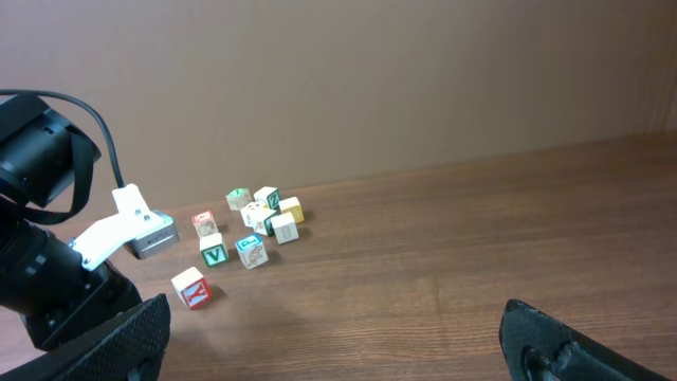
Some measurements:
### What is the lateral distance, with direction, from the gripper tips to the red-faced cube seen at column 188, row 282?
left 16.6 centimetres

### How much approach distance remains between the fingertips and the blue-edged cube seen at column 213, row 245?
around 30.8 centimetres

### Whether the pale wooden cube seen at column 250, row 248 is to the gripper's right. Return a boolean.
false

### Where does the blue-edged cube seen at column 213, row 245 sit laterally compared with the fingertips?
left 16.3 centimetres

### tcp to the pale wooden cube seen at column 250, row 248 along the approach axis, how far
around 28.8 centimetres

### Tell me the along-axis distance from the gripper's tips to the red-faced cube seen at column 188, row 282.
around 23.2 centimetres

